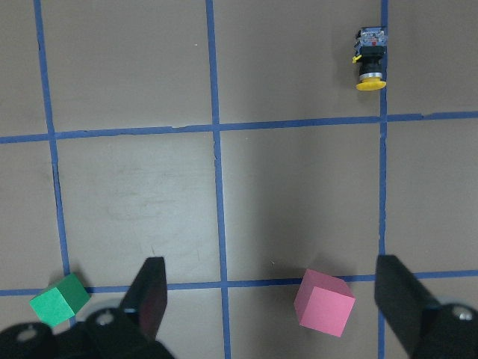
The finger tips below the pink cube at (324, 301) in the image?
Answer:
nope
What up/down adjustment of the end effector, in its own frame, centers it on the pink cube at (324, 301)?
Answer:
18.6 cm down
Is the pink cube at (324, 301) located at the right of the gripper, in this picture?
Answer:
yep
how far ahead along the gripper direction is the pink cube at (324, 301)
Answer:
27.8 cm
